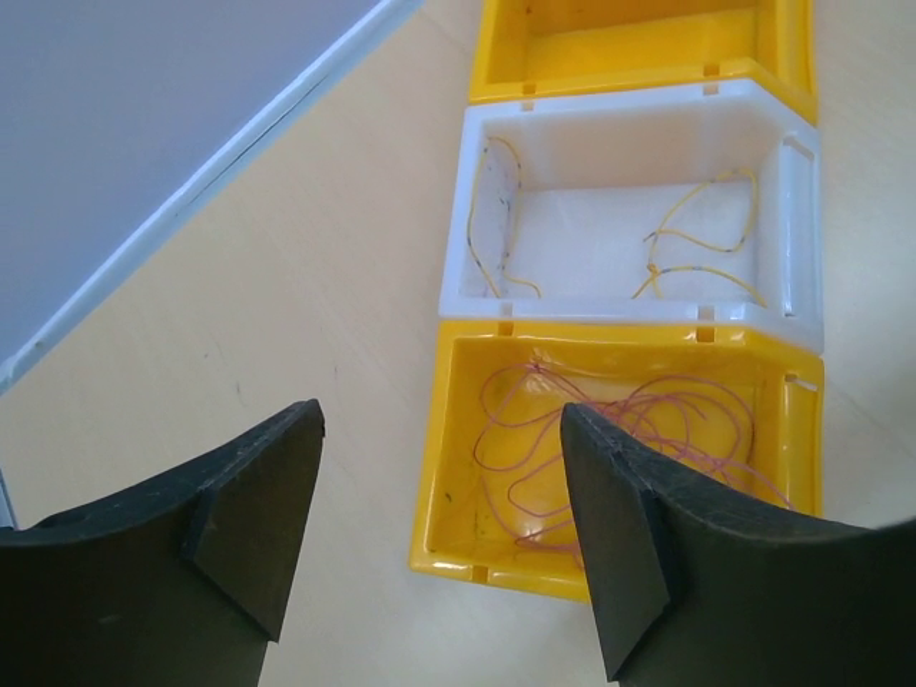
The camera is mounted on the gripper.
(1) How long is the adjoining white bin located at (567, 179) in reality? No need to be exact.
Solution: Roughly 183 millimeters.
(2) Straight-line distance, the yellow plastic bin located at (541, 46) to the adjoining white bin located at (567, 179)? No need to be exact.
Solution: Roughly 115 millimeters.
